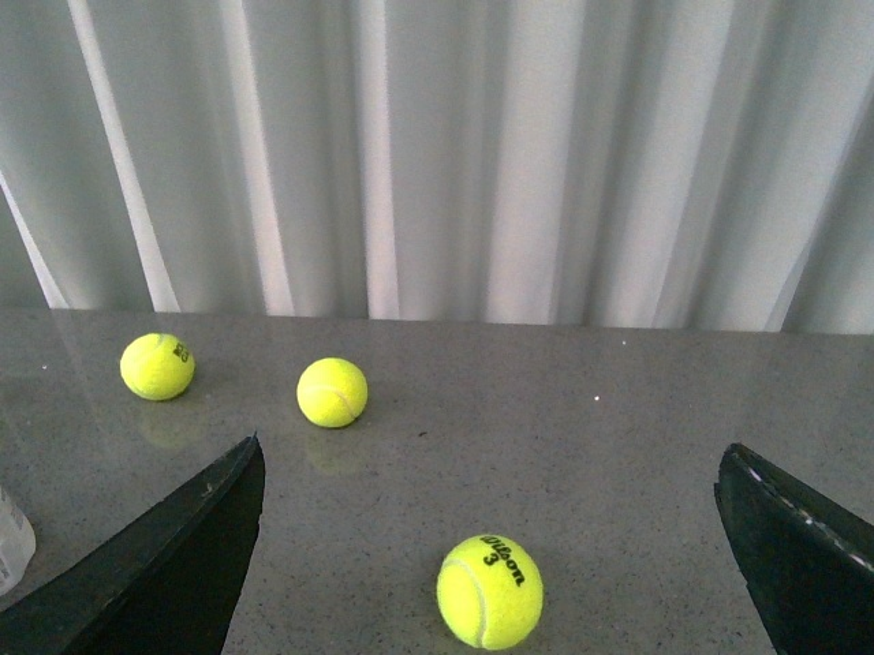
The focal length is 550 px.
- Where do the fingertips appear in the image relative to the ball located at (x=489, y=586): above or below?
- The fingertips appear above the ball located at (x=489, y=586) in the image.
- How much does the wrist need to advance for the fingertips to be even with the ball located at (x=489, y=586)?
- 129 mm more.
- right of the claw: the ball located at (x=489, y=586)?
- Yes
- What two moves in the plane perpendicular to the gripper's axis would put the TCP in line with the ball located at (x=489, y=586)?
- Shift 23 mm to the right and 223 mm down.
